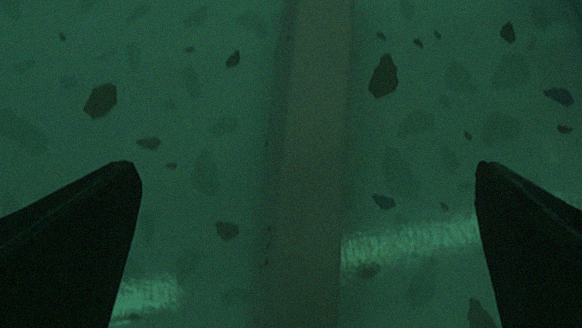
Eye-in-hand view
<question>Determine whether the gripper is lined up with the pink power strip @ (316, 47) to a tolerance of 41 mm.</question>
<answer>nope</answer>
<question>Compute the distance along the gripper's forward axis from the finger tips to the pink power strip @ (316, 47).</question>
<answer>approximately 101 mm</answer>
